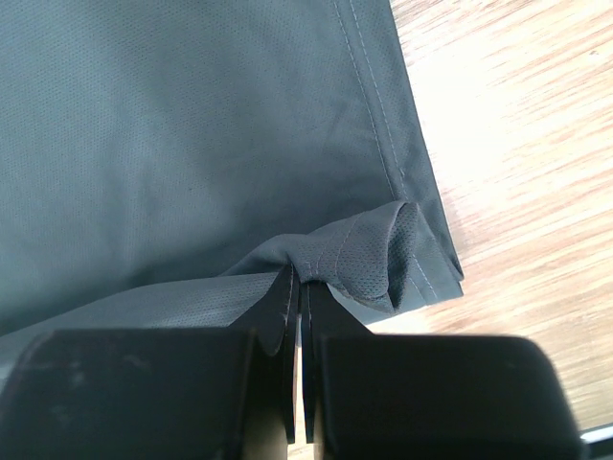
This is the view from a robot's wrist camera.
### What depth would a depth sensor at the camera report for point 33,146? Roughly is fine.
180 mm

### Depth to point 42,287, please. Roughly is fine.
214 mm

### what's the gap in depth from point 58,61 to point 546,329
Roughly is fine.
56 mm

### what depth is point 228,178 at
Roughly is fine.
185 mm

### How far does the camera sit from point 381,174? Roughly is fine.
182 mm

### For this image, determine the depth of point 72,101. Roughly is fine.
171 mm

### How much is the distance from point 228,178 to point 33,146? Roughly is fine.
95 mm

